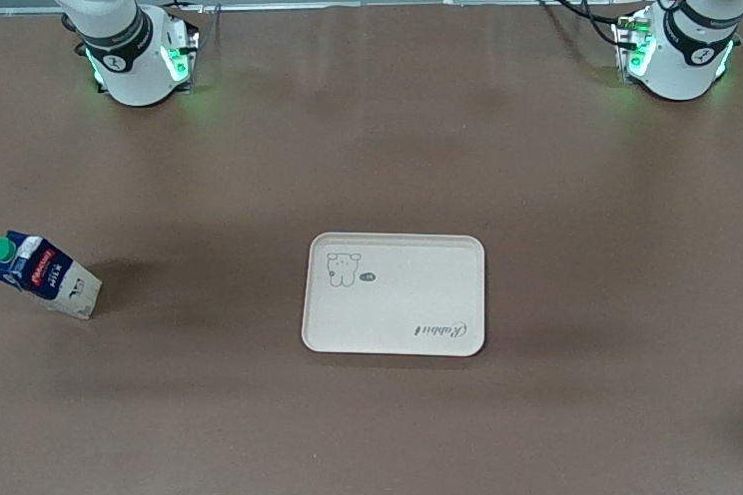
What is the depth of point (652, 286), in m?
1.127
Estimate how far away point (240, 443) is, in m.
1.053
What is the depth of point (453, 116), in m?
1.250
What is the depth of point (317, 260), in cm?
115.7
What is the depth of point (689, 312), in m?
1.116
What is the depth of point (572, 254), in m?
1.153
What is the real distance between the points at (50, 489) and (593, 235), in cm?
99.4
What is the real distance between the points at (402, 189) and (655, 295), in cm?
48.2
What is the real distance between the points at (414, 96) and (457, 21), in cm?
19.6
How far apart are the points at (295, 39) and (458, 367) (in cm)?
75.7
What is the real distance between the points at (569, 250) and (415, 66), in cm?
47.9
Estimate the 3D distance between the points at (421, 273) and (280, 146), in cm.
37.5
